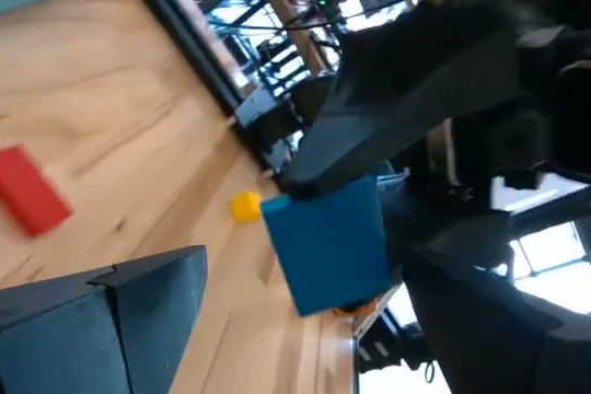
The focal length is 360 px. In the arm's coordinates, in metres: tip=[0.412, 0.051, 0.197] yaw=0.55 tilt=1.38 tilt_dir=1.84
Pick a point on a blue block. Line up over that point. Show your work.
Blue block: pixel (329, 243)
Going straight down, the gripper lands at: (305, 262)
Gap right in the picture: about -0.005 m (measured in the arm's xy plane; from this camera angle, the point appears right of the landing spot)
Gap up in the picture: about -0.003 m
Picture right, in the arm's axes = (cos(yaw), sin(yaw)) = (cos(0.55), sin(0.55)) = (0.853, 0.523)
Picture up, in the arm's axes = (-sin(yaw), cos(yaw)) = (-0.523, 0.853)
Move = gap right * picture right + gap up * picture up = -0.005 * (0.853, 0.523) + (-0.003) * (-0.523, 0.853) = (-0.003, -0.005) m
New position = tip + move = (0.412, 0.051) + (-0.003, -0.005) = (0.409, 0.046) m
Length of the move = sqrt((-0.003)^2 + (-0.005)^2) = 0.006 m
Lined up to begin with (within 0.02 m)? 0.006 < 0.02, so yes
